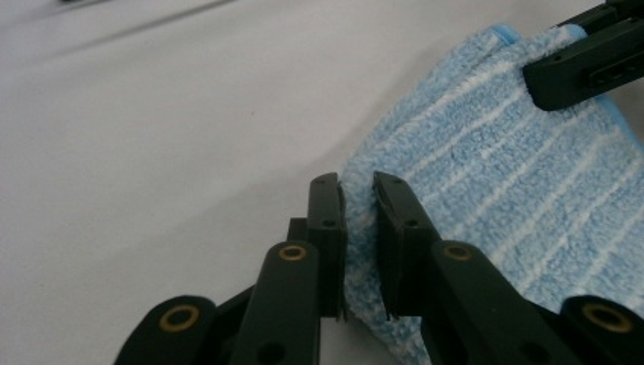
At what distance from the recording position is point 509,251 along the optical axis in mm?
95

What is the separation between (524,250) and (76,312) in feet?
0.426

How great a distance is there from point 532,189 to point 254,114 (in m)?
0.103

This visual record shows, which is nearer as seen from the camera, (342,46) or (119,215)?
(119,215)

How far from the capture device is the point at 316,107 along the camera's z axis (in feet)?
0.465

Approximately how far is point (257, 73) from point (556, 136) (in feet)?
0.395

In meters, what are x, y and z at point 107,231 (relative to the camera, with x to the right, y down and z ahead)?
(-0.068, 0.015, 0.103)

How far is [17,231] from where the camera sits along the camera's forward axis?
0.320 ft

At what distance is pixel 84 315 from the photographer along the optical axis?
93 mm

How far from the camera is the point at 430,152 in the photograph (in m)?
0.105

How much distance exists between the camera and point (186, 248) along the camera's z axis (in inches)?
4.18

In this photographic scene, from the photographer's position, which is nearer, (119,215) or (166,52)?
(119,215)

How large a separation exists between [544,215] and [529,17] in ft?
0.566

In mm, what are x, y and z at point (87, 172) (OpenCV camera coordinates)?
(-78, -3, 109)

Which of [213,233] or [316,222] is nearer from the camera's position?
[316,222]

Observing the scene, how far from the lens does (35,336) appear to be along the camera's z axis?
0.290 ft

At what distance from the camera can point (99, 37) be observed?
5.17 inches

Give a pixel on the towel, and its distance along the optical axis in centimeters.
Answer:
(517, 166), 10.9 centimeters
